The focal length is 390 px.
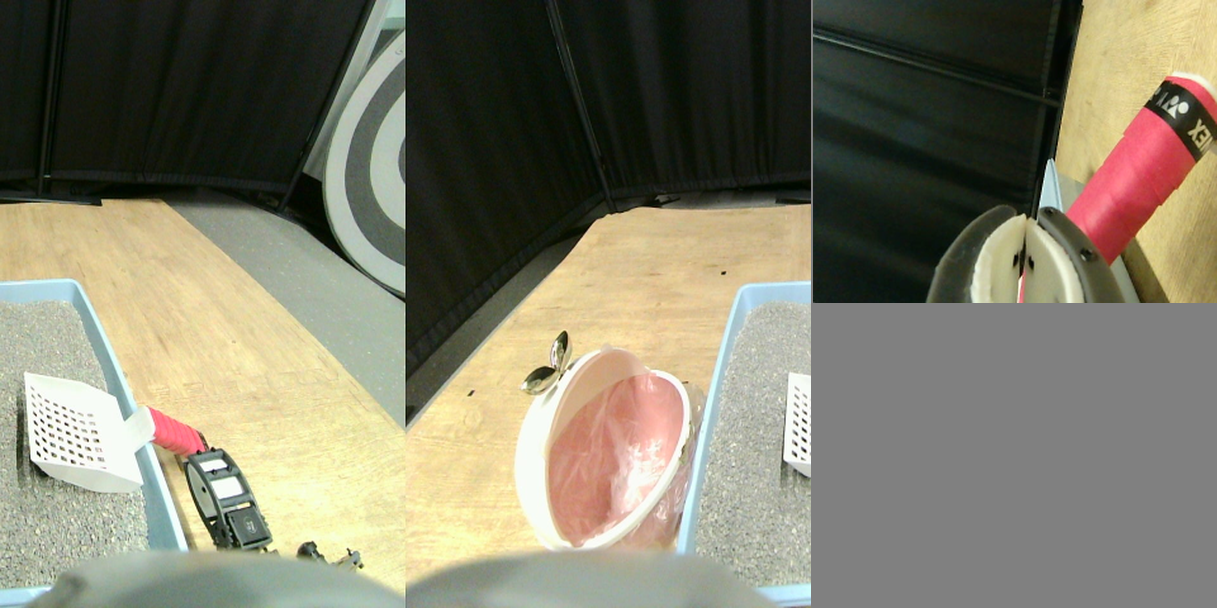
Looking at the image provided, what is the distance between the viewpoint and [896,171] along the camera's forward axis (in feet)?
2.47

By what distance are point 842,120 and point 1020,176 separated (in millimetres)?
356

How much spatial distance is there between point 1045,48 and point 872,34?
0.31 m

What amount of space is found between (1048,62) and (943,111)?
0.21m

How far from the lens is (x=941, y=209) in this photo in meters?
0.76

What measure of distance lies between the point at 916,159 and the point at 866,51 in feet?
0.71

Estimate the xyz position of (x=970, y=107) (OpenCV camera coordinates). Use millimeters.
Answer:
(-81, -81, 717)

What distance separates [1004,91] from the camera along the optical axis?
707 mm

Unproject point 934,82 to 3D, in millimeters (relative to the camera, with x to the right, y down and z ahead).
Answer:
(-146, -126, 712)

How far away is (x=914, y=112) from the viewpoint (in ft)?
2.38

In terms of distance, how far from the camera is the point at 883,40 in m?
0.70

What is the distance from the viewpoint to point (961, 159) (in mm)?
735

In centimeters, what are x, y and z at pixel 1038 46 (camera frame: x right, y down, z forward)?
(4.4, -18.6, 69.1)

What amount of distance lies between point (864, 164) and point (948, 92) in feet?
0.72

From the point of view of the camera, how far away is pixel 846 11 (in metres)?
0.70

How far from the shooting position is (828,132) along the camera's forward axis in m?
0.76

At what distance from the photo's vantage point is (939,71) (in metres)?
0.71

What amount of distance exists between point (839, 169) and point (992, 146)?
0.31 metres
